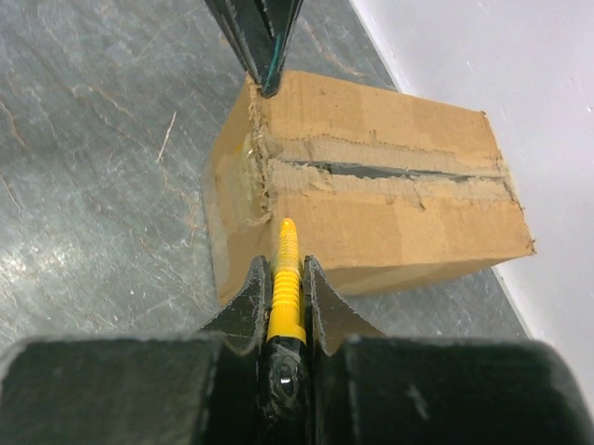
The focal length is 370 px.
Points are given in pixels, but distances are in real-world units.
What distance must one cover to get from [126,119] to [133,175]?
0.214 ft

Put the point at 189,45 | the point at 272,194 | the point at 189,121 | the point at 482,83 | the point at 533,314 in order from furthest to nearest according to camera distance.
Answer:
the point at 533,314, the point at 482,83, the point at 189,45, the point at 189,121, the point at 272,194

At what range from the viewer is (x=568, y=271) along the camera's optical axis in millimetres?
520

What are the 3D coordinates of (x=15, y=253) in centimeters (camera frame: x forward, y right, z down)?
(30.8, -24.2, 2.6)

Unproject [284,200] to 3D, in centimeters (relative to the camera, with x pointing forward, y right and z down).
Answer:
(23.3, -0.8, -1.4)

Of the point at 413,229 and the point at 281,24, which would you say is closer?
the point at 281,24

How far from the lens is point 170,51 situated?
43.5 centimetres

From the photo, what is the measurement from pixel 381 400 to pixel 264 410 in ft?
0.18

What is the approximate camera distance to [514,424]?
30 millimetres

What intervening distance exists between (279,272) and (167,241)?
27.3 cm

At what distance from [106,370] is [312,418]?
0.06m

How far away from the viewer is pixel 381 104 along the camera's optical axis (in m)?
0.30

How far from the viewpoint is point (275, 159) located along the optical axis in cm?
24.2

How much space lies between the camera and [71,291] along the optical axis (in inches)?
12.50

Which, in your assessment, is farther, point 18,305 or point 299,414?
point 18,305

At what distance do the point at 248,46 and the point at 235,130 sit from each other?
0.215 feet

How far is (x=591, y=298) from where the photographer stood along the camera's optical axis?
0.51 m

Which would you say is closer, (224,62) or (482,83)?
(224,62)

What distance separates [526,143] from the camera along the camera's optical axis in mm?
509

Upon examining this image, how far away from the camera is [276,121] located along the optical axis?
0.831 feet

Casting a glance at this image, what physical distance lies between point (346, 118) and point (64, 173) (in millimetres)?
270

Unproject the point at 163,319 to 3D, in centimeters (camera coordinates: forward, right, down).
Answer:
(34.4, -12.6, 9.2)

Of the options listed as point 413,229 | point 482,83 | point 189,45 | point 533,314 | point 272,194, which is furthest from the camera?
point 533,314
